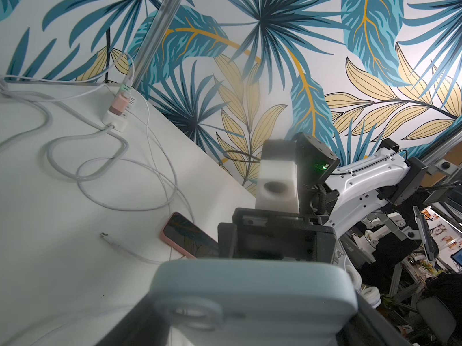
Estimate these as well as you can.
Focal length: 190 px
Moving straight along its axis, the tool tip reaches the level of the pink phone near (181,233) after 0.245 m.
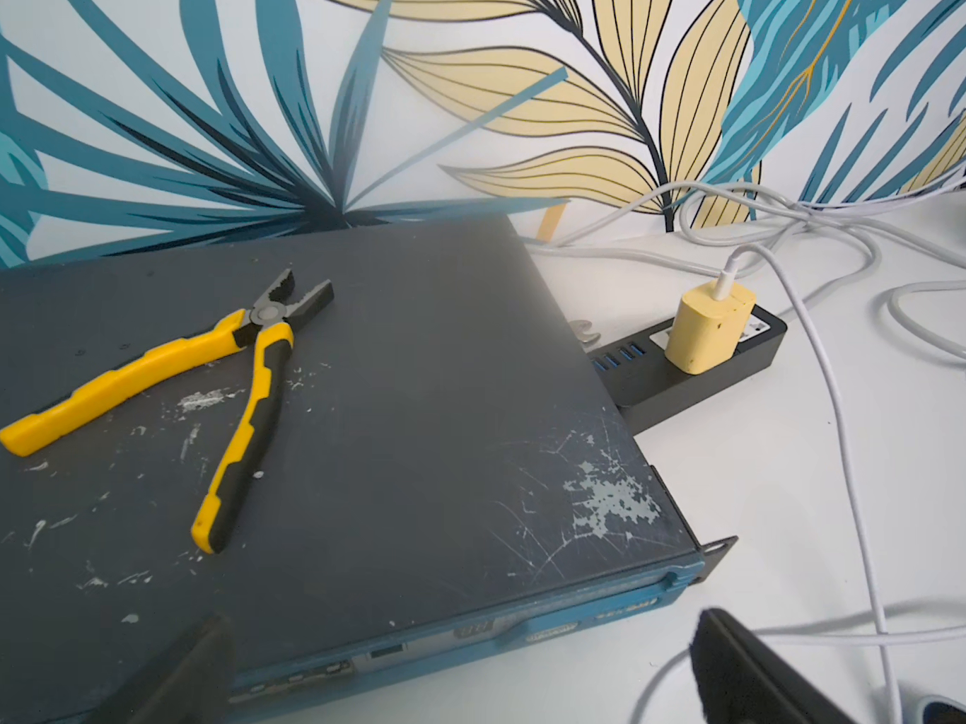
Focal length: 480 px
Moving straight along its axis, the tool tip reaches the level of the yellow charger near (710,322) after 0.190 m.
